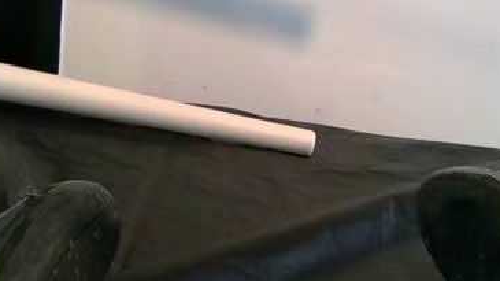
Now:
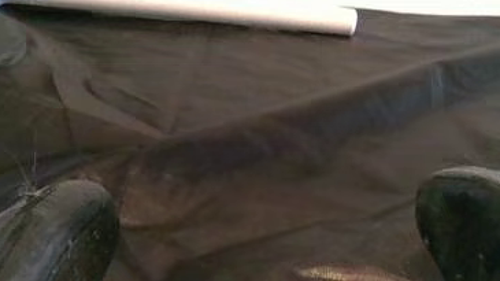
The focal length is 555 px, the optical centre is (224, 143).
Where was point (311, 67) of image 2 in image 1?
[268, 190]
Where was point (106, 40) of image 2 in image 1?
[66, 145]
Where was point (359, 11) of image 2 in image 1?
[317, 127]
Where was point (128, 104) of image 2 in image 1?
hidden
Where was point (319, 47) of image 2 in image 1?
[277, 167]
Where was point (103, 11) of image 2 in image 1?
[66, 112]
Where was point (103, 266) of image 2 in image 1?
on the gripper
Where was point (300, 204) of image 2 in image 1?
out of view
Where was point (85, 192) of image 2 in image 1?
on the gripper
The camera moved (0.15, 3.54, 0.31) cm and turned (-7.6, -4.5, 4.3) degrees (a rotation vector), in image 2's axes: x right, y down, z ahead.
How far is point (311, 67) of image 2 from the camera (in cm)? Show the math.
Same point in image 1: (268, 190)
Lens distortion: small
Corrected for the turn = (268, 190) rotated by (7.6, 4.5, -4.3) degrees = (313, 111)
Disparity in y = 111 - 67 = 44 px
Pixels from centre = 111 - 143 = -32 px
Depth = (focal length * move down - pixels from centre * move ahead) / disparity = (555 * 3.54 - (-32) * 0.31) / 44 = (1964.7 - (-9.92)) / 44 = 1974.62 / 44 = 44.9 cm
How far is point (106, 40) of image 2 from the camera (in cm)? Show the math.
Same point in image 1: (66, 145)
Lens distortion: small
Corrected for the turn = (66, 145) rotated by (7.6, 4.5, -4.3) degrees = (109, 82)
Disparity in y = 82 - 40 = 42 px
Pixels from centre = 82 - 143 = -61 px
Depth = (focal length * move down - pixels from centre * move ahead) / disparity = (555 * 3.54 - (-61) * 0.31) / 42 = (1964.7 - (-18.91)) / 42 = 1983.61 / 42 = 47.2 cm
